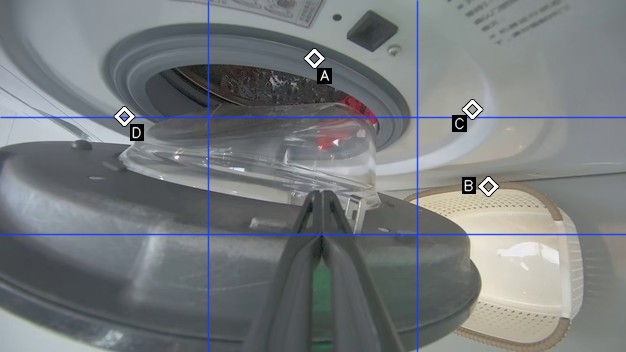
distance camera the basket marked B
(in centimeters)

36.0 centimeters

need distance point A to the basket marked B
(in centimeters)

33.3 centimeters

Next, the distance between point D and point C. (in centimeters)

40.2 centimeters

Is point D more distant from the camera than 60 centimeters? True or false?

false

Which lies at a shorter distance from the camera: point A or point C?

point A

